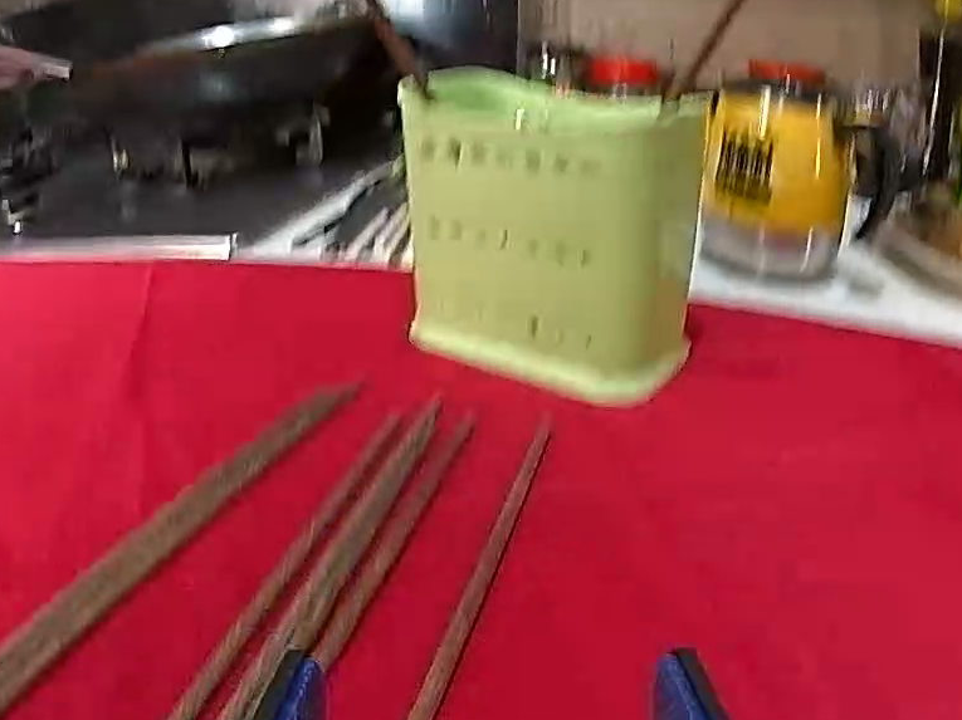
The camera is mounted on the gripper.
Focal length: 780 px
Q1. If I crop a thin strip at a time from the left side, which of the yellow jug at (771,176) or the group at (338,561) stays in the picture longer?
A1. the yellow jug

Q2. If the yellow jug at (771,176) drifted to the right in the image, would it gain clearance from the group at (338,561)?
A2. yes

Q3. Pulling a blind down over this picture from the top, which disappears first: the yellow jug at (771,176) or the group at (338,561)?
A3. the yellow jug

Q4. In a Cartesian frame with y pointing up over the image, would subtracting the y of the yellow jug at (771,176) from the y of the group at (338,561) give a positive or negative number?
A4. negative

